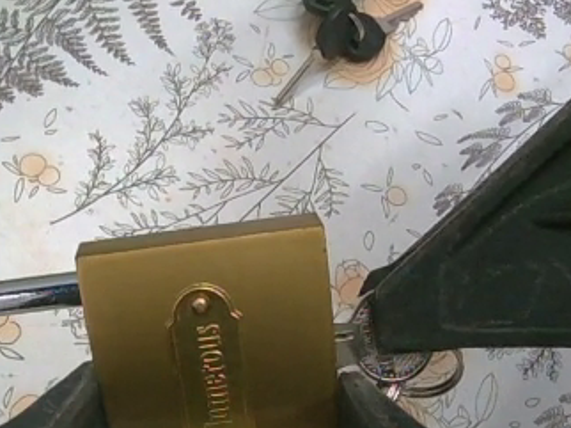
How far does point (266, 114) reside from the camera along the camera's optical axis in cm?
30.3

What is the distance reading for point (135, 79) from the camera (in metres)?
0.292

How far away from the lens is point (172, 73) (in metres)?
0.298

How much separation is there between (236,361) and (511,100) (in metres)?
0.254

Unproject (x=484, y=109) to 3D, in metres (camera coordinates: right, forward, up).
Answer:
(0.091, 0.336, 0.047)

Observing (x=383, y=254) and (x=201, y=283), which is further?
(x=383, y=254)

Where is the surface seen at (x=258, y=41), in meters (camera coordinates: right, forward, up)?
(-0.013, 0.317, 0.075)

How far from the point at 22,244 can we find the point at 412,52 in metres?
0.197

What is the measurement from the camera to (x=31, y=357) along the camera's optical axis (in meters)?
0.235

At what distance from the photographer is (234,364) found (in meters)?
0.131

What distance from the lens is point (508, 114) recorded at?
1.112 ft

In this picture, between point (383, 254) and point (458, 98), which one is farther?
point (458, 98)

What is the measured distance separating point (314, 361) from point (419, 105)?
0.707 ft

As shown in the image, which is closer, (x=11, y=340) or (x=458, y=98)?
(x=11, y=340)

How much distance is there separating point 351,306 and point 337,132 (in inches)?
3.08

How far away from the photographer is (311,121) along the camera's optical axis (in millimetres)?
307

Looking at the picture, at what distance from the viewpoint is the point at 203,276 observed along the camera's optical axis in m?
0.128
